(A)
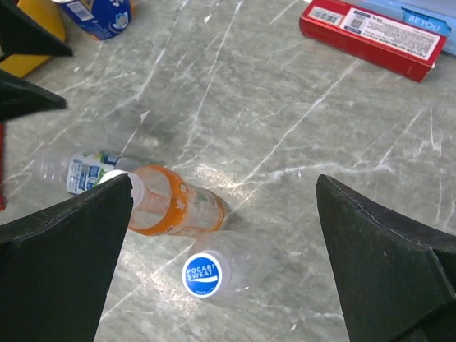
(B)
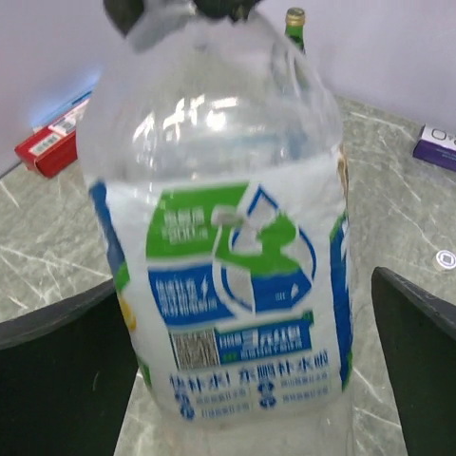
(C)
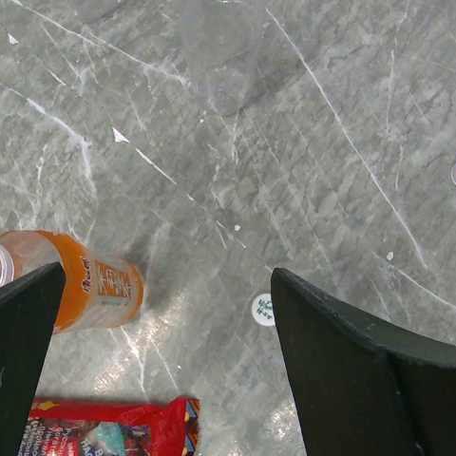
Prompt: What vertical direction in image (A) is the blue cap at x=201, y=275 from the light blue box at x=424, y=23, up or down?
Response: down

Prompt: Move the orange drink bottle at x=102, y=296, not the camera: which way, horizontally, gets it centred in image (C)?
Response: right

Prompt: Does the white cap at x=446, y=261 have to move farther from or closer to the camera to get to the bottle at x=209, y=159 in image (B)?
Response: closer

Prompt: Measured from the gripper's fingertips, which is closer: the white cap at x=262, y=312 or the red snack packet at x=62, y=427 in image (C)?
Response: white cap

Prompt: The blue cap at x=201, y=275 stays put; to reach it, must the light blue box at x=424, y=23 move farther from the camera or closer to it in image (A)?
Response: closer

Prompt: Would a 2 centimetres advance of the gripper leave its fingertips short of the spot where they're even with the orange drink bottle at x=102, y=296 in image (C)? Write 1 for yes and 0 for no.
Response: 1

